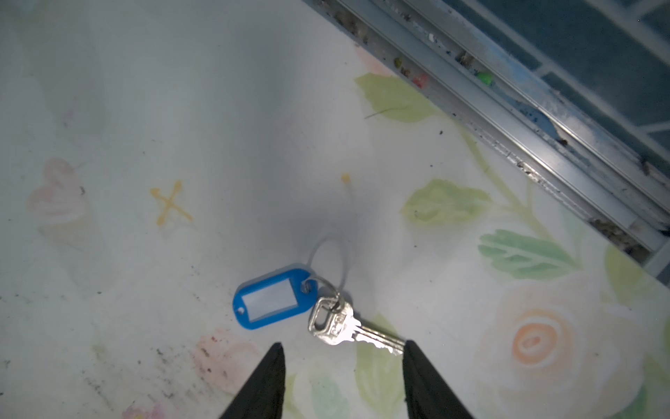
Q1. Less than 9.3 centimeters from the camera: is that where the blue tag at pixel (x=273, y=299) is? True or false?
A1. false

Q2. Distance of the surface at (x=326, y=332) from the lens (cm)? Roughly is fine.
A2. The camera is 13 centimeters from the surface at (x=326, y=332).

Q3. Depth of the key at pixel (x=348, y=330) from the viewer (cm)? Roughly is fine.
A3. About 13 centimeters from the camera.

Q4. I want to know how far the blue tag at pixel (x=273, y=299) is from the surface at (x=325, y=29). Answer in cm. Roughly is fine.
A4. Around 13 centimeters, point to point.

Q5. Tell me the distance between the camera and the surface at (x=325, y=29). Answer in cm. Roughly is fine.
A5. About 11 centimeters.

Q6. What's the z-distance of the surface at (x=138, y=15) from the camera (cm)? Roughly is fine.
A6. 12 centimeters or so.

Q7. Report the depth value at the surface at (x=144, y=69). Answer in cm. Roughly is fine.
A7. Estimated at 12 centimeters.

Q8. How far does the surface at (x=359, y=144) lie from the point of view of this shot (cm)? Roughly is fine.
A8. The surface at (x=359, y=144) sits about 12 centimeters away.

